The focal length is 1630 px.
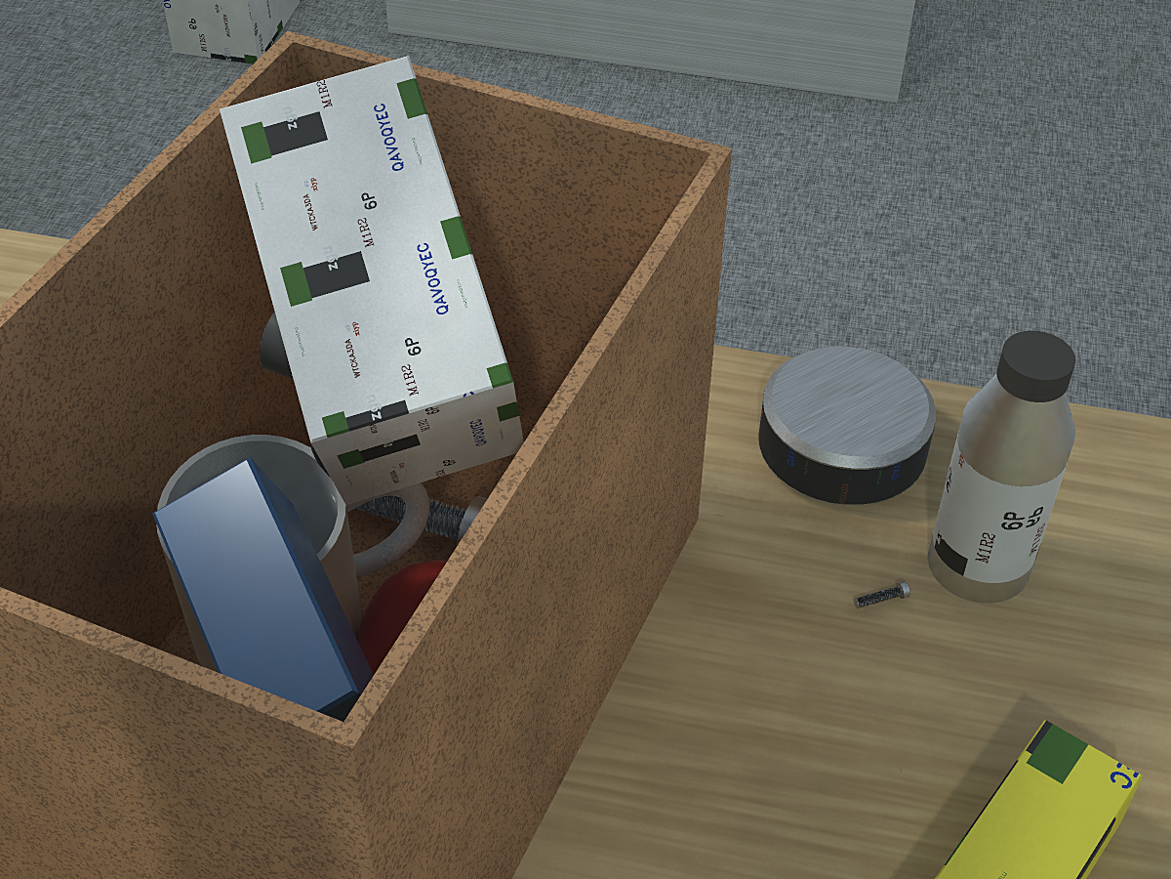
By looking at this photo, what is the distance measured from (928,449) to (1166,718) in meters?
0.169

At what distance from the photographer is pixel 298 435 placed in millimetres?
799

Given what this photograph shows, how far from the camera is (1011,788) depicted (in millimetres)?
645

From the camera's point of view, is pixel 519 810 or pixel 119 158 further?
pixel 119 158

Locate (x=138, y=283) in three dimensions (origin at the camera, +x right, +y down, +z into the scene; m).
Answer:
(-0.173, -0.060, 0.628)

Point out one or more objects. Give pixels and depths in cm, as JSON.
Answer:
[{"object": "bottle", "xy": [1005, 472], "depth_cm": 69.5}, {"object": "can", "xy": [846, 426], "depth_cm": 78.8}]

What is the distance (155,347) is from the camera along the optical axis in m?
0.654

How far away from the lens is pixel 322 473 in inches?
25.28

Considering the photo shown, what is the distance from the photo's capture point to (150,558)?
701mm

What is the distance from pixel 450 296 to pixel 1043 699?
0.347 m

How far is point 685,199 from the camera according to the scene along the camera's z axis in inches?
24.04

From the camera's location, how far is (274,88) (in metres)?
0.679

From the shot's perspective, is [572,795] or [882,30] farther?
[882,30]

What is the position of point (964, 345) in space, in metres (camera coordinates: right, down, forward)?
(0.517, -0.128, 2.214)

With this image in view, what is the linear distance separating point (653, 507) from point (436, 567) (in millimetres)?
95

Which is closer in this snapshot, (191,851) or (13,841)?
(191,851)

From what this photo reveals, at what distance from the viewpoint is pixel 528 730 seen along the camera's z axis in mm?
611

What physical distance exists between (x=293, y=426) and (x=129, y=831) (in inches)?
10.97
